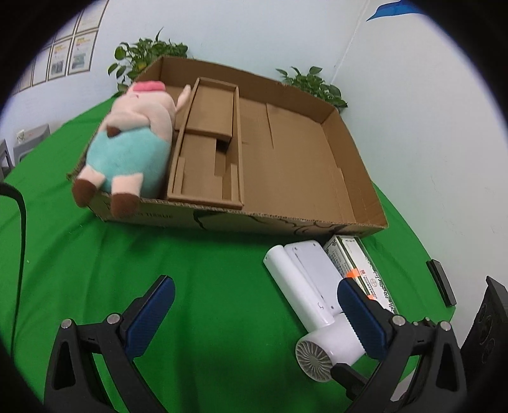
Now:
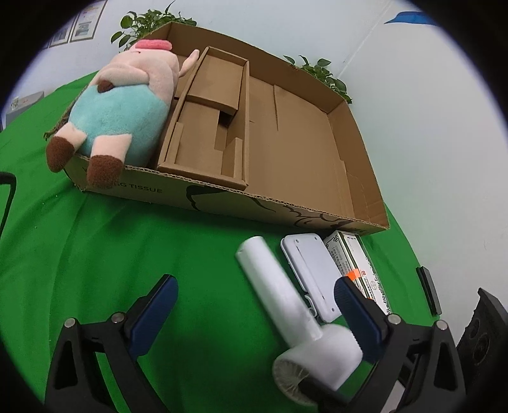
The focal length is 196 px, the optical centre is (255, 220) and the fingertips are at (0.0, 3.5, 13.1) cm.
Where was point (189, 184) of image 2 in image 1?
[194, 210]
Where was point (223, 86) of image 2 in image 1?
[217, 116]
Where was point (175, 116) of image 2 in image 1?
[177, 150]
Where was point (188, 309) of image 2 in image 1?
[201, 314]
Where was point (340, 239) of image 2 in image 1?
[338, 243]
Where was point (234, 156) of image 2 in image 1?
[230, 181]
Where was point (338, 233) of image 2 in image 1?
[336, 237]
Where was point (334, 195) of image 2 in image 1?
[332, 202]
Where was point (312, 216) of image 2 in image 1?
[306, 225]
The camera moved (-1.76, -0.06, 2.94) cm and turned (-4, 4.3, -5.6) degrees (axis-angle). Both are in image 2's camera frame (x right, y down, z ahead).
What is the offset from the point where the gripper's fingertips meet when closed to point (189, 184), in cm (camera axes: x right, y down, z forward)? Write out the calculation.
Match in image 1: (194, 210)
Lens distortion: too large to triangulate
Estimated depth ≈ 14.6 cm
Right of the camera ≈ -5.2 cm
Down from the camera ≈ -2.8 cm
Offset = (right, down, depth) - fingertips = (-5.2, -2.8, 14.6) - (0.0, 3.5, 13.1) = (-5.2, -6.3, 1.5) cm
Between the fingers? no
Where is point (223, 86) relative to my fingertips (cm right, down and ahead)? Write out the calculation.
Match in image 1: (217, 116)
Lens distortion: too large to triangulate
Estimated depth ≈ 22.5 cm
Right of the camera ≈ -4.5 cm
Down from the camera ≈ -18.7 cm
Offset = (right, down, depth) - fingertips = (-4.5, -18.7, 22.5) - (0.0, 3.5, 13.1) = (-4.5, -22.2, 9.4) cm
Between the fingers? no
